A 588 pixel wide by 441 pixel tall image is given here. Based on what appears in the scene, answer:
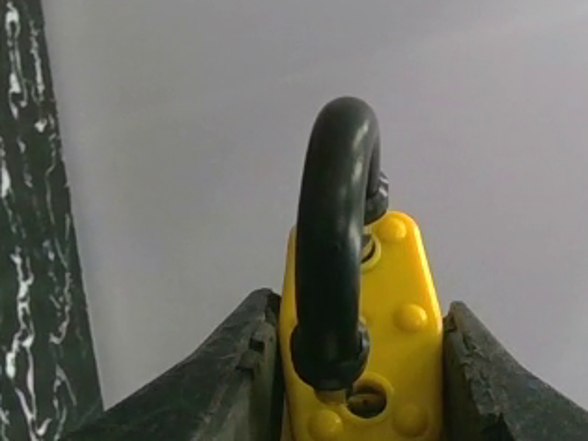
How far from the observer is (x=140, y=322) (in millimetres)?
856

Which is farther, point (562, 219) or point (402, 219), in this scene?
point (562, 219)

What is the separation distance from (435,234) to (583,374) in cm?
19.1

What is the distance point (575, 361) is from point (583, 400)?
0.036 meters

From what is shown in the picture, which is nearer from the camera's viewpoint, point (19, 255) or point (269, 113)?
point (19, 255)

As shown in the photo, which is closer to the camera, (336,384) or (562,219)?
(336,384)

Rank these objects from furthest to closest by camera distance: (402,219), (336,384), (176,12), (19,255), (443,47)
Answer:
1. (176,12)
2. (443,47)
3. (19,255)
4. (402,219)
5. (336,384)

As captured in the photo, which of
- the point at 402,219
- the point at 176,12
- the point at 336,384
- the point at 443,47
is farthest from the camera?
the point at 176,12

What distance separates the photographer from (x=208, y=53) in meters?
0.870

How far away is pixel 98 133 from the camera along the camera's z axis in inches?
34.93

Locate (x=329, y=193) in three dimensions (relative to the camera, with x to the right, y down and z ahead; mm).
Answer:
(5, -4, 111)

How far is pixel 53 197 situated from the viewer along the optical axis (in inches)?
31.95

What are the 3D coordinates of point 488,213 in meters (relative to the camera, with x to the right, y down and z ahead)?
(0.189, -0.006, 0.766)

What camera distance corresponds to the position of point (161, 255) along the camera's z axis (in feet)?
2.817

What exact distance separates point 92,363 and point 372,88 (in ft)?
1.272

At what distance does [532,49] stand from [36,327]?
527 mm

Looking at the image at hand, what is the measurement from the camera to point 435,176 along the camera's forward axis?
2.578ft

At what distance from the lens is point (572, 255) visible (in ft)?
2.419

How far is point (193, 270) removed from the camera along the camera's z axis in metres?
0.848

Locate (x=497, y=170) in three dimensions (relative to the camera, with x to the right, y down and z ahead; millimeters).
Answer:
(198, -48, 768)

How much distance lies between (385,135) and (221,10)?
0.228 metres

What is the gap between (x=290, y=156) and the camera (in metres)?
0.833

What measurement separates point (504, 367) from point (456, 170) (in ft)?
2.270
